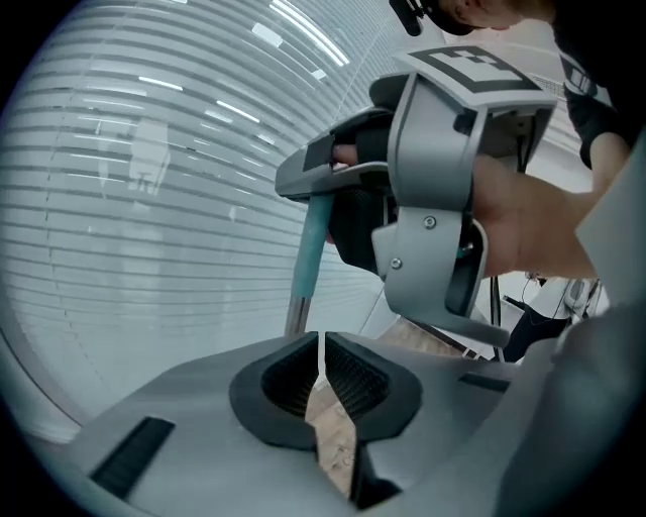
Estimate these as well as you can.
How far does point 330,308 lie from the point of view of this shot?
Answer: 453 millimeters.
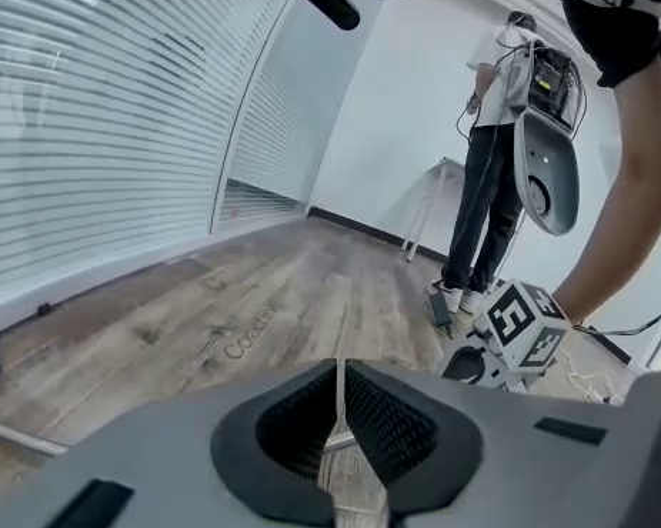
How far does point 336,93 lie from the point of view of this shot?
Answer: 1401 millimeters.
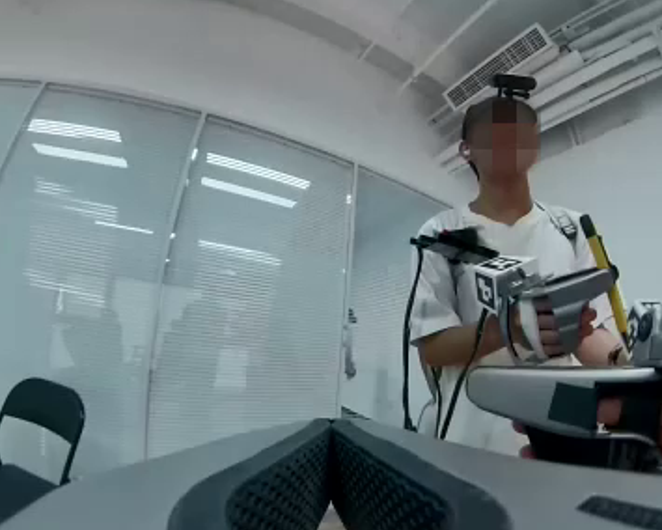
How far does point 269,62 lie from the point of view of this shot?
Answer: 2002 millimeters.
